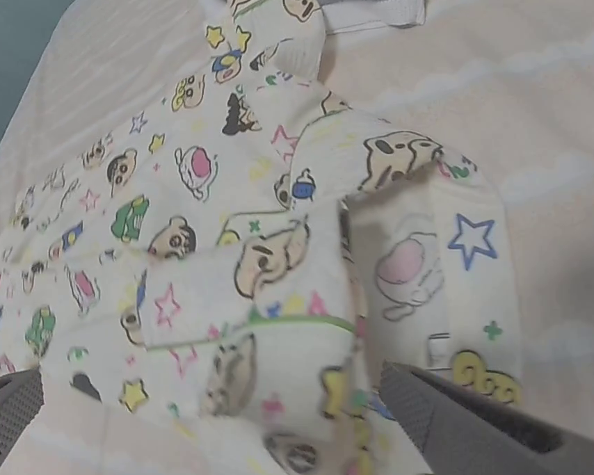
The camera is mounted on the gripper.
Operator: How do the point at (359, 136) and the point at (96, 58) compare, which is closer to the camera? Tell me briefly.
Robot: The point at (359, 136) is in front.
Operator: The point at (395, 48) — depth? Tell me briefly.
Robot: Somewhere near 24.3 centimeters.
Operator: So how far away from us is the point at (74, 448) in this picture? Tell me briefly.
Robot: Around 23.3 centimeters.
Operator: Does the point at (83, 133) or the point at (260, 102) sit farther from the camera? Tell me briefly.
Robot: The point at (83, 133) is further.
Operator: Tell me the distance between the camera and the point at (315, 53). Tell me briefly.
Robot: I'd say 24.2 centimeters.
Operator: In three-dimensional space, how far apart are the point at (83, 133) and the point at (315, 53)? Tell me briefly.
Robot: I get 37.9 centimeters.
